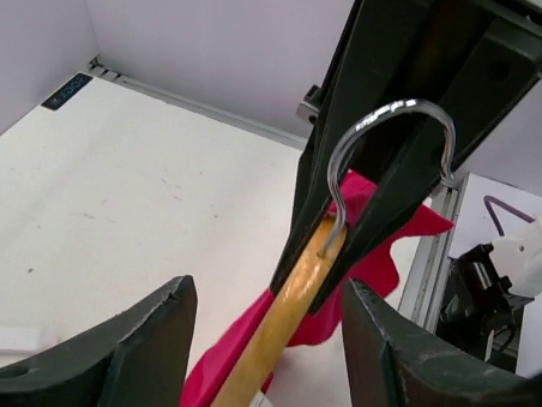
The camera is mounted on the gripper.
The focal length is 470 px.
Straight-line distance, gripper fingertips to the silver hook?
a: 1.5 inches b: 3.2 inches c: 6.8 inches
b
